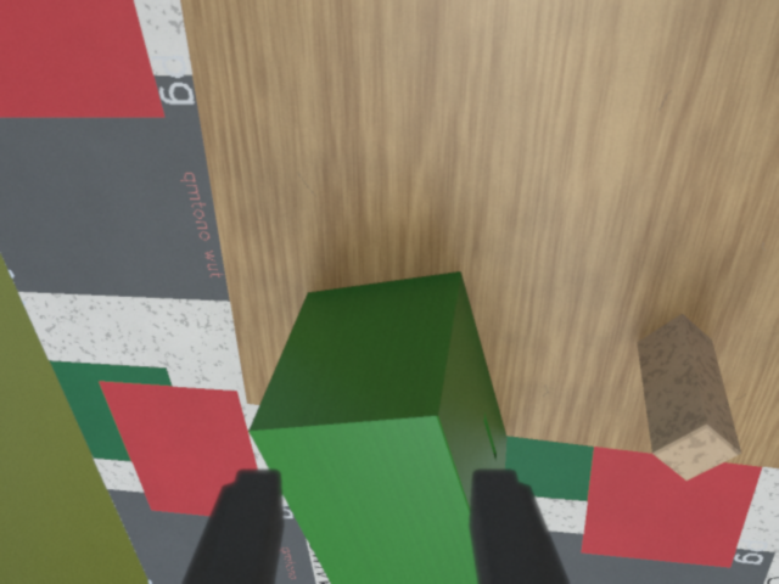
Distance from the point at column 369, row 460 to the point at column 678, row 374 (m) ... 0.114
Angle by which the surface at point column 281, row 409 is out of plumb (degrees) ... 0
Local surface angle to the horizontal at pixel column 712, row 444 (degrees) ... 0
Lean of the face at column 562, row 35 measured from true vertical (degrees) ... 90
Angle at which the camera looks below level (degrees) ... 52
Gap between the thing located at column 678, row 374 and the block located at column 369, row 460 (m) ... 0.061
